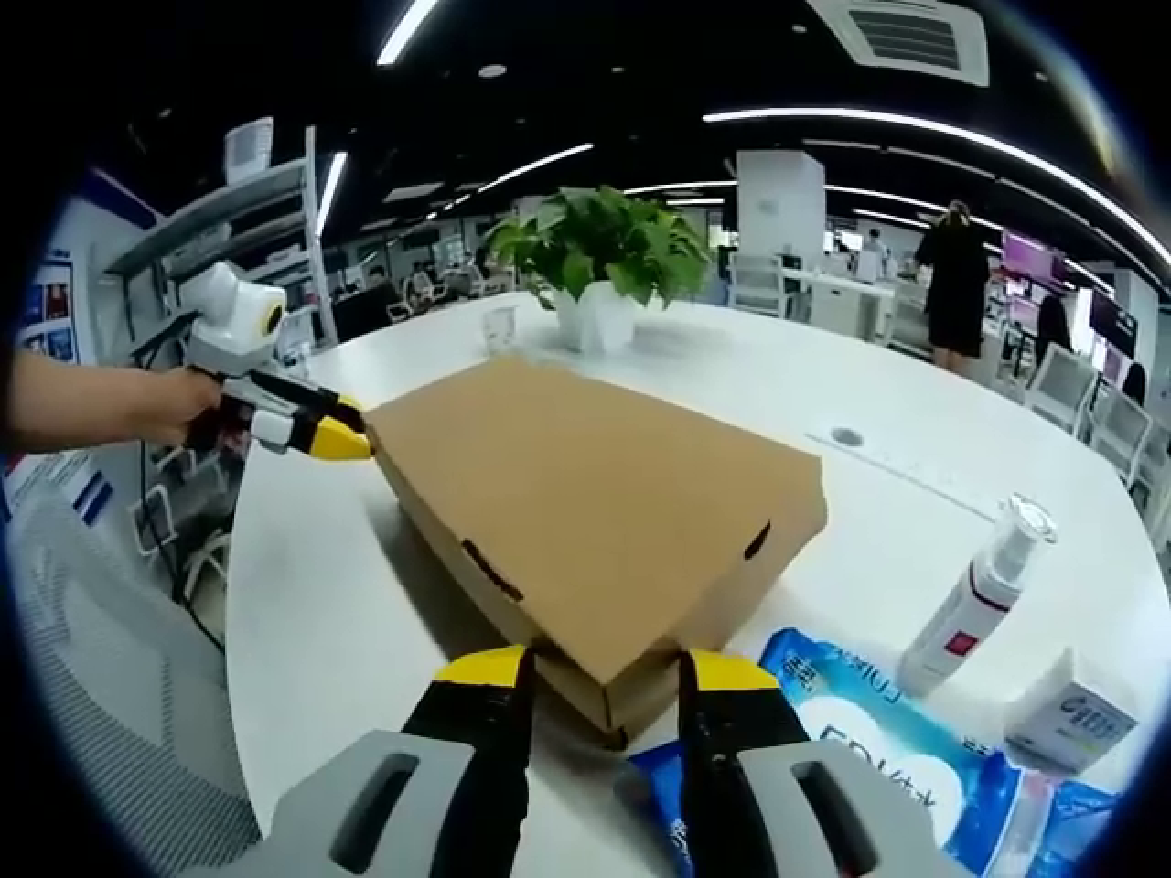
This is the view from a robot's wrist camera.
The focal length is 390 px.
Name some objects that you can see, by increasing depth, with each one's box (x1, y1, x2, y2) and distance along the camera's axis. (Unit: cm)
1. green potted plant: [489, 187, 710, 353]; 49.8 cm
2. clear glass cup: [481, 307, 516, 355]; 68.8 cm
3. white chair: [728, 254, 787, 318]; 275.3 cm
4. white chair: [410, 271, 435, 304]; 469.2 cm

